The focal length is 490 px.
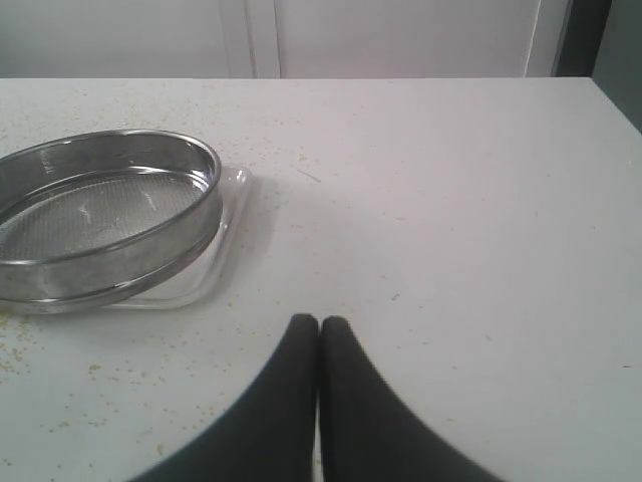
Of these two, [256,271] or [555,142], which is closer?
[256,271]

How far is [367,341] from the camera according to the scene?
0.325m

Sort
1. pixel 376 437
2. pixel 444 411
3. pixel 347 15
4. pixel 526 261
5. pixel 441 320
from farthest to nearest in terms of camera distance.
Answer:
pixel 347 15, pixel 526 261, pixel 441 320, pixel 444 411, pixel 376 437

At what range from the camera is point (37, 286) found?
0.321m

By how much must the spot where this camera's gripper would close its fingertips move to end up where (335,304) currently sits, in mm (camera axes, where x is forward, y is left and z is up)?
(233, -12, -29)

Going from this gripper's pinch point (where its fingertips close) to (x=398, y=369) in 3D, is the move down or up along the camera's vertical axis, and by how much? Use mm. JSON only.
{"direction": "down", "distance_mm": 60}

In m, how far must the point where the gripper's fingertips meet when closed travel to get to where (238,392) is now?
0.199

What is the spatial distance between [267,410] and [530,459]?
9.32 inches

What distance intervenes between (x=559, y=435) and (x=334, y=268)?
18.2 centimetres

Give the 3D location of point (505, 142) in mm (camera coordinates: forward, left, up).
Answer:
(539, -201, 84)

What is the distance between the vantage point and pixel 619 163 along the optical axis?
0.494 metres

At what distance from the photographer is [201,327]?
341 millimetres

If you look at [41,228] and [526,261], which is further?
[41,228]

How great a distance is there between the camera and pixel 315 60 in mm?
1022

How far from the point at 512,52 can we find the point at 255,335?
88.7 centimetres

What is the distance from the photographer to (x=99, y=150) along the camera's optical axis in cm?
47.5

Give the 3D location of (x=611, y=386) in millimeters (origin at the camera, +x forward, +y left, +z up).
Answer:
(292, -170, -97)

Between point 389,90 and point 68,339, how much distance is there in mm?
495

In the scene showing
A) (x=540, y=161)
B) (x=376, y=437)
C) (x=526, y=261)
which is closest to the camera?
(x=376, y=437)

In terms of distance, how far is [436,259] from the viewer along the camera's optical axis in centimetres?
38.8

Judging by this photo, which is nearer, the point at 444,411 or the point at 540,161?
the point at 444,411

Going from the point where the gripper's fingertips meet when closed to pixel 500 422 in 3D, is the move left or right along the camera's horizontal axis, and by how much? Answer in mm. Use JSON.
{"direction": "right", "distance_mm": 100}

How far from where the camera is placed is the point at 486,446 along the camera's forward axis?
26.5 centimetres

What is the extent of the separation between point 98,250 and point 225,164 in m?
0.231

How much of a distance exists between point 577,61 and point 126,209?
0.935 meters

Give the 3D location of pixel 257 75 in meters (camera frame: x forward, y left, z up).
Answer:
(1.053, 0.133, 0.306)

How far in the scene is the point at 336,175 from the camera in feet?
1.632
